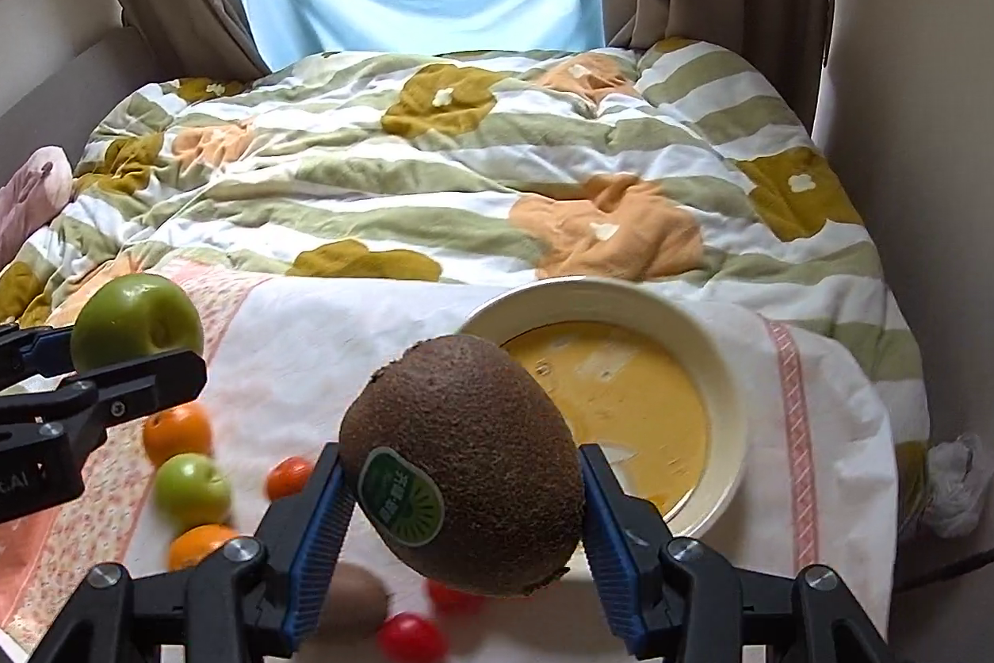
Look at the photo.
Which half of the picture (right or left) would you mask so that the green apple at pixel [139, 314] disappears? Left
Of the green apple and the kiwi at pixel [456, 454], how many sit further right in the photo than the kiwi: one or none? None
